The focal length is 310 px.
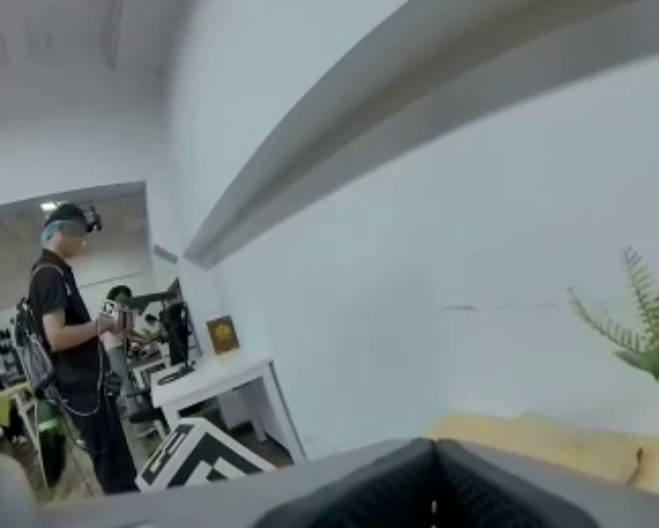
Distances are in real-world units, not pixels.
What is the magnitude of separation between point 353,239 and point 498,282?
1.451ft

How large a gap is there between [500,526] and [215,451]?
19.1 centimetres

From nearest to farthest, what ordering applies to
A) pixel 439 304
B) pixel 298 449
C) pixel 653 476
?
pixel 653 476, pixel 439 304, pixel 298 449

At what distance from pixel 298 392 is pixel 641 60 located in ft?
5.40

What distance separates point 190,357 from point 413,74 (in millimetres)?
2849

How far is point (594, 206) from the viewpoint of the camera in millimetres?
340

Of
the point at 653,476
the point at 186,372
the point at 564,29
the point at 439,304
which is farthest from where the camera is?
the point at 186,372

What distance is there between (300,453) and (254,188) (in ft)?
4.86

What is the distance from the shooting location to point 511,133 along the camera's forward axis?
44.1 cm

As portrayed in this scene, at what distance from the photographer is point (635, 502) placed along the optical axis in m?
0.04

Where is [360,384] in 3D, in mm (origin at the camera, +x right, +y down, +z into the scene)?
(86, 394, 976)

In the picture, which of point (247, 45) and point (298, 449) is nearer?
point (247, 45)

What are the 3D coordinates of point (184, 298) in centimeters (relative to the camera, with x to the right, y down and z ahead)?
(-129.8, 28.8, 280.9)

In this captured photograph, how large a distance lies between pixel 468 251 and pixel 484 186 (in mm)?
130

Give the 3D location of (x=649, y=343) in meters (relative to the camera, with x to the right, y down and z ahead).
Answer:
(0.210, 0.053, 0.128)

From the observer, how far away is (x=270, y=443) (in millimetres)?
2312

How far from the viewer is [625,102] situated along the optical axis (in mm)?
278

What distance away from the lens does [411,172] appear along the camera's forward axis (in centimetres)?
64.6

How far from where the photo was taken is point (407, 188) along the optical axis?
66.3 centimetres

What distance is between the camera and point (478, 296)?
1.783 ft

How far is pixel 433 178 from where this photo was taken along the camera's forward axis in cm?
59.8

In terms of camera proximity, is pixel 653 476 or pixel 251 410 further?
pixel 251 410

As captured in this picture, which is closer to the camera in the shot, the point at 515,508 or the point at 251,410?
the point at 515,508
